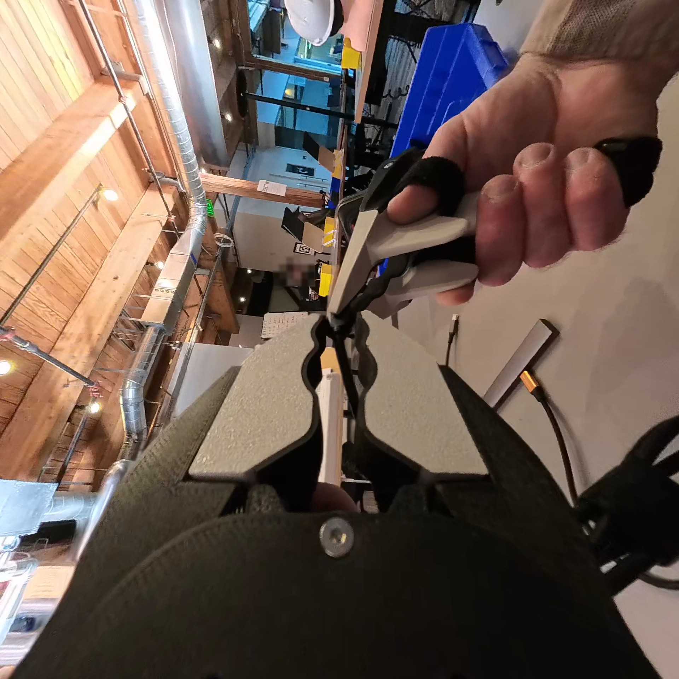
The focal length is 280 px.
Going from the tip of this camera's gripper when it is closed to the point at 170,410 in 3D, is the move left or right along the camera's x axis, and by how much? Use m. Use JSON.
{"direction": "left", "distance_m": 2.607}

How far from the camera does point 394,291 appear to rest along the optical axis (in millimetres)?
162

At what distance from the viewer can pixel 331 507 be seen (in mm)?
90

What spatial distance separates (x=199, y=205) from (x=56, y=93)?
173.4 centimetres

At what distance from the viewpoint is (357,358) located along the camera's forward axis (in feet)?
4.48

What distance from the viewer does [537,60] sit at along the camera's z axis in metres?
0.15

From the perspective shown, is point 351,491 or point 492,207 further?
point 351,491

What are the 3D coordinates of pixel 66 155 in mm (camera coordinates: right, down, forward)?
(-2384, -1611, 2489)

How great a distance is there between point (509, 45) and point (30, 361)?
3.90 meters

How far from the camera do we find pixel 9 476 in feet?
7.69

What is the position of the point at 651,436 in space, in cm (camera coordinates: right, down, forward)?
(19.4, 6.1, 17.7)

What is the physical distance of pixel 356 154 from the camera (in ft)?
12.79

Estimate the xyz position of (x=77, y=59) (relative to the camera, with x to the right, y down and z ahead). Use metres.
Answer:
(-2.618, -2.806, 2.852)

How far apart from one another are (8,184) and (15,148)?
0.40 m

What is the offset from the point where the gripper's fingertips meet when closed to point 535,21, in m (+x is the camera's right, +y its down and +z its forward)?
(0.105, -0.160, 0.010)

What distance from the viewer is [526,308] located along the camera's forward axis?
11.80 inches

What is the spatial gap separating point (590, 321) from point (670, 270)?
0.06 metres

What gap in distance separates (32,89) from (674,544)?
4242 mm

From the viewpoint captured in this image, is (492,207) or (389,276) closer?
(492,207)

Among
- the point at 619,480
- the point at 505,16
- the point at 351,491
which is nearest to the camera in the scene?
the point at 619,480

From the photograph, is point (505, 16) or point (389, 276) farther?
point (505, 16)

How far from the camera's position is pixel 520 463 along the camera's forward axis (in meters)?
0.07

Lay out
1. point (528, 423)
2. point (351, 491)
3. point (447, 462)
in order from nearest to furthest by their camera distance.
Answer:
1. point (447, 462)
2. point (528, 423)
3. point (351, 491)

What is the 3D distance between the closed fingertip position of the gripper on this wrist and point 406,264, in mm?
62

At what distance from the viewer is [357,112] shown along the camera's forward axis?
150.5cm

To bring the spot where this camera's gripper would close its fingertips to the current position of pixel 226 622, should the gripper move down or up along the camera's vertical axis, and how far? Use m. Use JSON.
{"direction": "down", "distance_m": 0.050}

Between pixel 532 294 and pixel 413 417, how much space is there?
0.951ft
